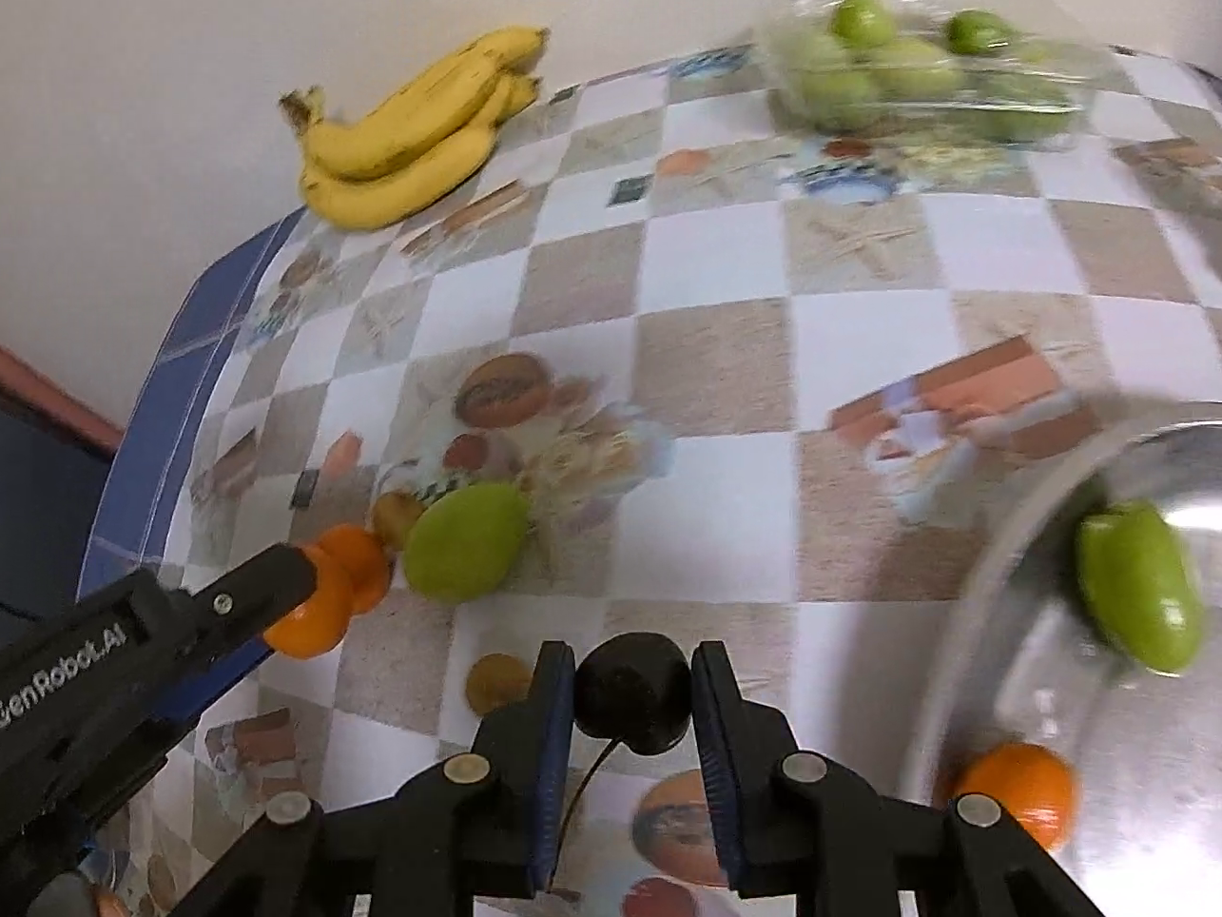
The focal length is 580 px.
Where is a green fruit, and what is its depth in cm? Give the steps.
Pixel: (467, 539)
Opposite edges: (435, 599), (493, 483)
Size in pixels = sqrt((493 - 435)**2 + (599 - 483)**2) = 130 px
True size ~ 4.8 cm
Depth = focal length * true size / size in pixels = 580 * 4.8 / 130 = 21.4 cm
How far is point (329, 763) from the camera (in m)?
0.23
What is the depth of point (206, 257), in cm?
54.2
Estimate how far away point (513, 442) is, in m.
0.25
